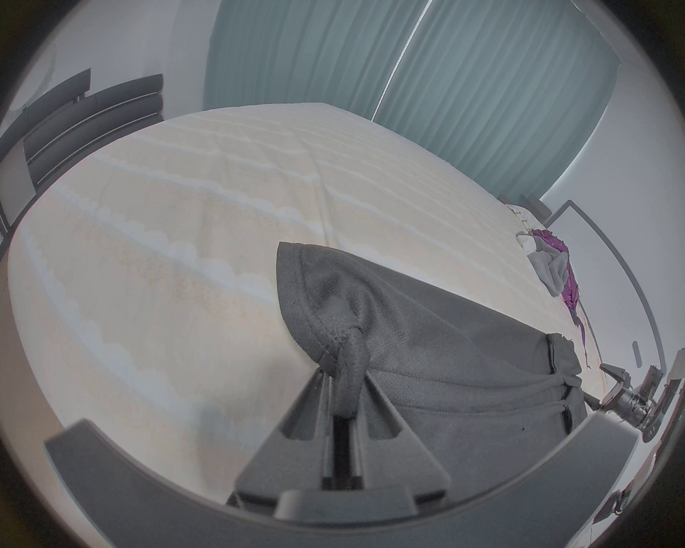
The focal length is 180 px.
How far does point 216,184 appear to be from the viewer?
0.149 metres

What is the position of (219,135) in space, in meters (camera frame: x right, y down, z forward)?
(-0.196, -0.224, 0.220)

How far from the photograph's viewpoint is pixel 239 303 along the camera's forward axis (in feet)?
0.325

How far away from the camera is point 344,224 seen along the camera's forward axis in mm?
178

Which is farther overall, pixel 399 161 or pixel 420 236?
pixel 399 161

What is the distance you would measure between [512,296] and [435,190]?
28.2 centimetres

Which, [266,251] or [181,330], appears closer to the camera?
[181,330]

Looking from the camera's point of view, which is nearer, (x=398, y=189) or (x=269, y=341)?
(x=269, y=341)

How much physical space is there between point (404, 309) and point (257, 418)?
0.107m

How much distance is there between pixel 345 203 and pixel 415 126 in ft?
4.856

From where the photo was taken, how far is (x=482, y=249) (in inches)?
11.13

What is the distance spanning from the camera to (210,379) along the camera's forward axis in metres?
0.071

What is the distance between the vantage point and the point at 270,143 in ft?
0.795

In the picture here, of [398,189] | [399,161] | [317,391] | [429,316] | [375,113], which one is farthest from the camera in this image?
[375,113]

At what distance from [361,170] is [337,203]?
0.134 metres

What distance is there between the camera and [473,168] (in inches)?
47.79

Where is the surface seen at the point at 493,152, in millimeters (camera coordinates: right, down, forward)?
(1227, -987, 1056)

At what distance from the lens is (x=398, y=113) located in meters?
1.064

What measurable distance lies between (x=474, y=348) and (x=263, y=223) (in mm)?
204

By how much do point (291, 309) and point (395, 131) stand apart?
1607mm

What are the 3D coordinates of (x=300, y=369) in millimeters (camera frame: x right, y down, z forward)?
(-22, 50, 91)

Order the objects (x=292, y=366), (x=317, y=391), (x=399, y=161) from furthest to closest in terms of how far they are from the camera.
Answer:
1. (x=399, y=161)
2. (x=292, y=366)
3. (x=317, y=391)

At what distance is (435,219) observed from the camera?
271 mm
